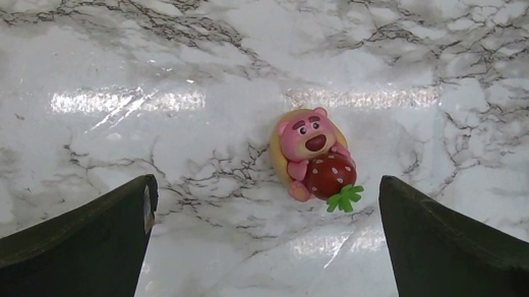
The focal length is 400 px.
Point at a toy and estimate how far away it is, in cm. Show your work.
Position in the image: (313, 162)
Opposite edges: (280, 177), (348, 151)
Apparent size = sqrt((348 - 280)**2 + (177 - 151)**2) = 73 px
Real size ~ 4.9 cm
Depth = focal length * real size / apparent size = 400 * 4.9 / 73 = 26.8 cm
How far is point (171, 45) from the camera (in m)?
0.269
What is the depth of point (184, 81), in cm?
27.1
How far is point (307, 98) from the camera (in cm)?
28.9
